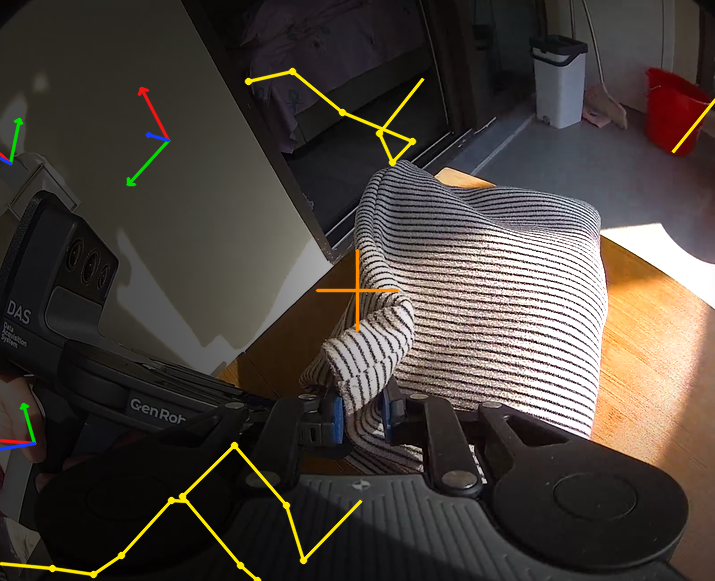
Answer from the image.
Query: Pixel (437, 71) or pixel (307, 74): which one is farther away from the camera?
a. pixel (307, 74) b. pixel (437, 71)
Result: a.
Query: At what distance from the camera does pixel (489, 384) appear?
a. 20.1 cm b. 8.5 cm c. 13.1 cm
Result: c.
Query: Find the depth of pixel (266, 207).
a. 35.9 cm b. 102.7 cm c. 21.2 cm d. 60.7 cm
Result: d.
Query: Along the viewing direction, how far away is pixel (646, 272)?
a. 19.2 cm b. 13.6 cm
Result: a.
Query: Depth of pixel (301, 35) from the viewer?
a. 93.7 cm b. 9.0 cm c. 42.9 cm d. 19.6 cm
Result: a.
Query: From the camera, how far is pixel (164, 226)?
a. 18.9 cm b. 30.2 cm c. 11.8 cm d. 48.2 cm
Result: d.
